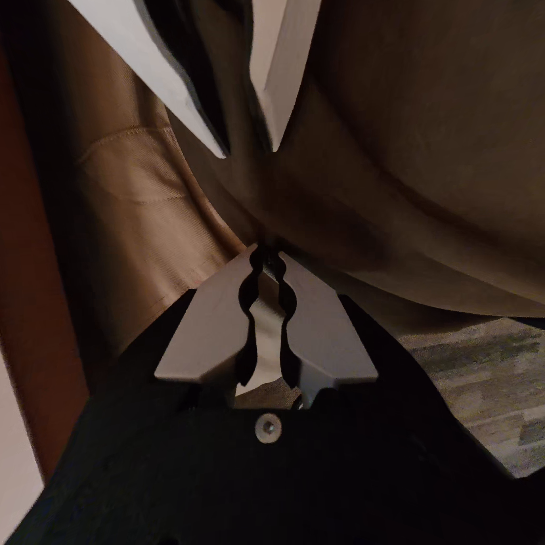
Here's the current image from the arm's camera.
Input: Is the point at <140, 324> in front of the point at <539, 199>, as seen from the camera?
Output: No.
Input: The point at <225, 56> is how far from the camera?
Output: Approximately 63 millimeters.
Input: what's the real distance the point at <539, 199> to the point at <140, 324>
Output: Approximately 200 millimeters.
Input: How distant is the point at <239, 337> from the point at <225, 56>?
Output: Approximately 82 millimeters.
Input: How far from the camera would you say the point at <268, 139> is?
Output: Approximately 74 millimeters.
